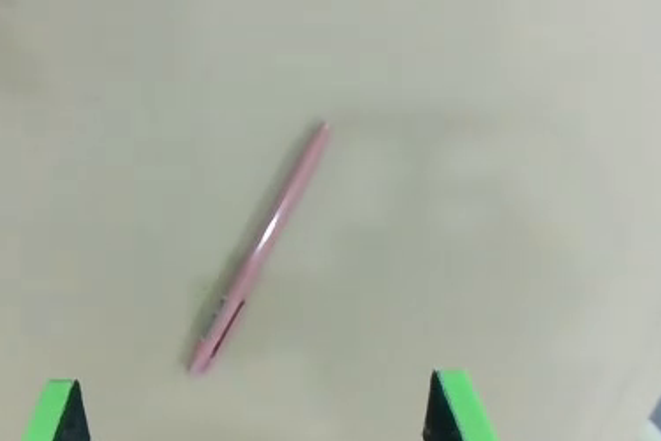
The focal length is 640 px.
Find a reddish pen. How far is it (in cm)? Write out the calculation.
Pixel: (300, 177)
Edge pixels: (196, 372), (325, 126)
Span in the image = sqrt((325 - 196)**2 + (372 - 126)**2) = 278 px
Real span ~ 13.9 cm
Depth = focal length * real span / span in the image = 640 * 13.9 / 278 = 32.0 cm
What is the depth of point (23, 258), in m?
0.315
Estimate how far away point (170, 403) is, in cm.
32.6
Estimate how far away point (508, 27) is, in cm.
30.5
